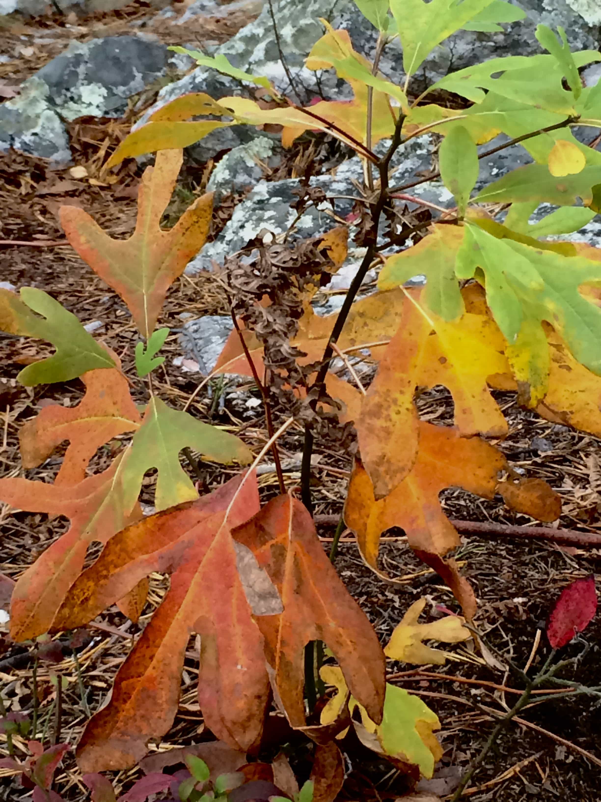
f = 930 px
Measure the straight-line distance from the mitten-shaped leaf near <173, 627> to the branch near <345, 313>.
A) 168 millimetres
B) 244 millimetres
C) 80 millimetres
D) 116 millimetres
A

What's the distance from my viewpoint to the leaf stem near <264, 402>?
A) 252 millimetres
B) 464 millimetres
B

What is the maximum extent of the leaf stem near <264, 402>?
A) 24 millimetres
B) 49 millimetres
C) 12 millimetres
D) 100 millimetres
D

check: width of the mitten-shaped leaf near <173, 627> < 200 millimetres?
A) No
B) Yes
B

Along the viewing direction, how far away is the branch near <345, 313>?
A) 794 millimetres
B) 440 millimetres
B

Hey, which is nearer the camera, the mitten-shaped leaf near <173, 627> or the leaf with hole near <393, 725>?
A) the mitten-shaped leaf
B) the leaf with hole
A

